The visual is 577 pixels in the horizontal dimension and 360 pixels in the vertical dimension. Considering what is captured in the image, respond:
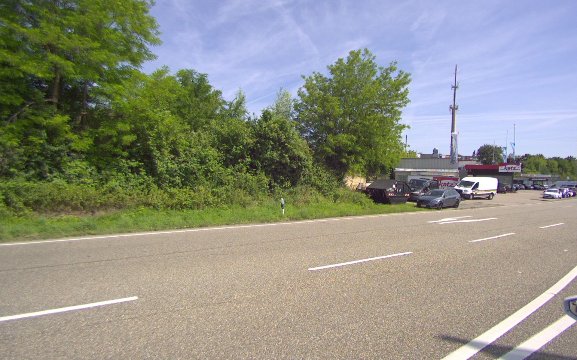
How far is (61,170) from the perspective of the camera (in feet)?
42.2

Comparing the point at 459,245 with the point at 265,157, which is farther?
the point at 265,157

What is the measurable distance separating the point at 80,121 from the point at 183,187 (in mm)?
5929

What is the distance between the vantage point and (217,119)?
18.7 metres

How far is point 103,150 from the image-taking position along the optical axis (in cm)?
1420

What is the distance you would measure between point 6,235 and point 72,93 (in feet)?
28.7

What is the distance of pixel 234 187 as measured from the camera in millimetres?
16121

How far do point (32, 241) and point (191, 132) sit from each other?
11582mm

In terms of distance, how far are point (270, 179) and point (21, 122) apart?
1161cm

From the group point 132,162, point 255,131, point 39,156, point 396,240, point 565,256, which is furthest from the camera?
point 255,131

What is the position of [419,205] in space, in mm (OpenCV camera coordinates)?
(9823, 1736, 22485)

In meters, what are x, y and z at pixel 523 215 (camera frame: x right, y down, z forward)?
(12.62, 1.75, 16.07)

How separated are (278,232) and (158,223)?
4.76 meters

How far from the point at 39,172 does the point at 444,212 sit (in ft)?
66.7

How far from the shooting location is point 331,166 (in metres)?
24.3

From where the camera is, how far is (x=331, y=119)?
22155 mm

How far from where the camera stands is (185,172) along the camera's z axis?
15.4 metres

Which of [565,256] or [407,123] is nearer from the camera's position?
[565,256]

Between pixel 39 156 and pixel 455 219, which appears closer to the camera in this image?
pixel 39 156

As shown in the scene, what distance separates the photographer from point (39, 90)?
12977mm

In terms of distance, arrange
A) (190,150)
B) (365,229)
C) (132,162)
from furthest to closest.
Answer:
1. (190,150)
2. (132,162)
3. (365,229)

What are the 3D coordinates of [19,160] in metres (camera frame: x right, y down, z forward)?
(-10.78, -0.82, 11.79)

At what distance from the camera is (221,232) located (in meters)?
9.77
